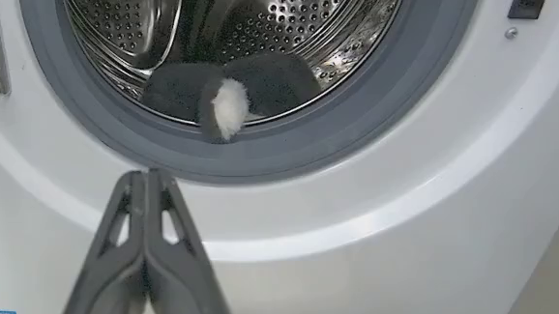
Q: How much is the distance from the spot at (490, 102) to the spot at (412, 215) in centimeters?
A: 11.5 cm
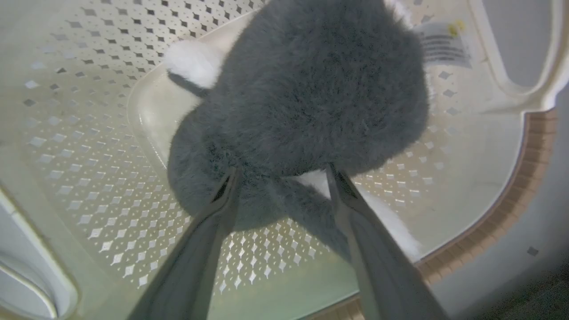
Q: How much is the distance from the spot at (118, 238) to the spot at (42, 250) in centimeters?
A: 4.6 cm
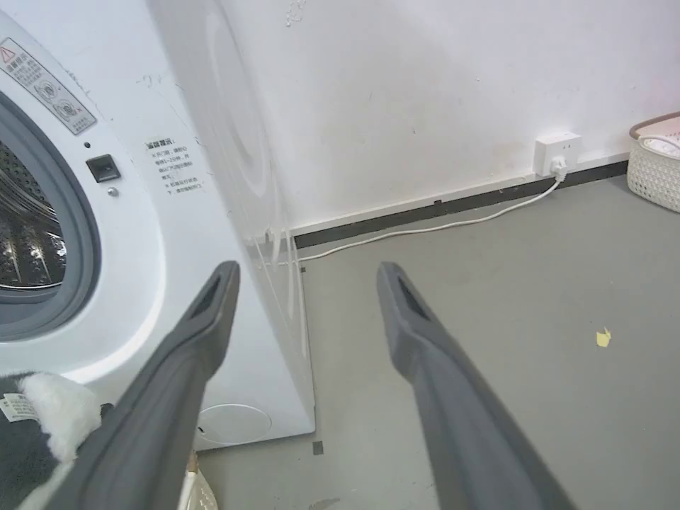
Q: How much is the distance from the spot at (449, 246) to the spot at (201, 180) in centimeters?
A: 70.8 cm
